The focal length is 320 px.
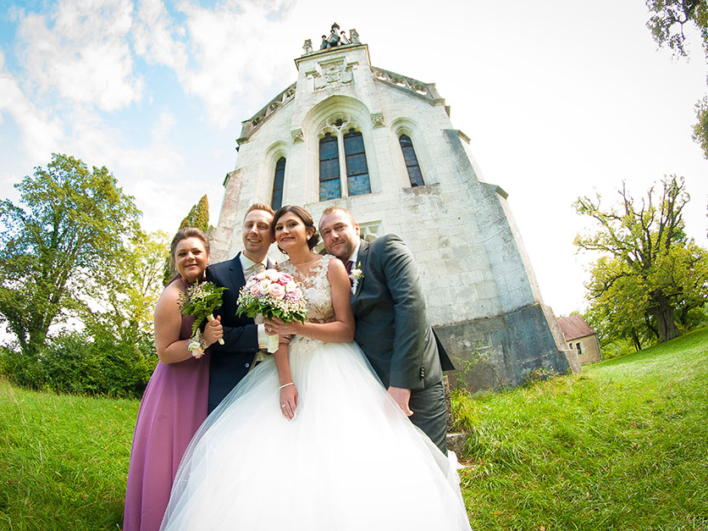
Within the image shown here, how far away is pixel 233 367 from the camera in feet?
8.56

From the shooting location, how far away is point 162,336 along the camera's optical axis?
2.33 metres

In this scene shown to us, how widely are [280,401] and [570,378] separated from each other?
5.89 m

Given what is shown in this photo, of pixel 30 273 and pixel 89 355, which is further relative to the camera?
pixel 30 273

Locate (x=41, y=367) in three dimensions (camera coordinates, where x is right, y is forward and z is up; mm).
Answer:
(-10888, 10740, -3547)

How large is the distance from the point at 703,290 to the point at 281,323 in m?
26.0

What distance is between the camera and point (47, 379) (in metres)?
10.6

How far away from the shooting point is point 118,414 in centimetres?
660

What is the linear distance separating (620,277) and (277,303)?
24.8m

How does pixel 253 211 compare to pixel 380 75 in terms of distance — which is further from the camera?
pixel 380 75

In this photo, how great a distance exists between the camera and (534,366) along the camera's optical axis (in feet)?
21.9

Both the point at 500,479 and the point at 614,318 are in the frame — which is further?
the point at 614,318

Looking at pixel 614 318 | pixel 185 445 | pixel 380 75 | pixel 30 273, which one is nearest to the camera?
pixel 185 445

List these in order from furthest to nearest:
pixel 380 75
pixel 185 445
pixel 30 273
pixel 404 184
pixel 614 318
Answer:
pixel 614 318 → pixel 30 273 → pixel 380 75 → pixel 404 184 → pixel 185 445

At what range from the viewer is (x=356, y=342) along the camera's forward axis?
97.1 inches

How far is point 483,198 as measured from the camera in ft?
28.6

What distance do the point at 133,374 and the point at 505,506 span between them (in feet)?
39.6

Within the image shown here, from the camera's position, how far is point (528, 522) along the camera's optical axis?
2723 mm

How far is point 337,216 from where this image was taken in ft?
8.72

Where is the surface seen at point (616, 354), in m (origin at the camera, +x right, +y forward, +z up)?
(29.60, 38.22, -10.01)

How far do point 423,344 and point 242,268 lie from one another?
173 centimetres

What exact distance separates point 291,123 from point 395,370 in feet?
36.5

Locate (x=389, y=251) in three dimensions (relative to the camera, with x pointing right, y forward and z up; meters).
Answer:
(0.25, 2.41, 0.10)
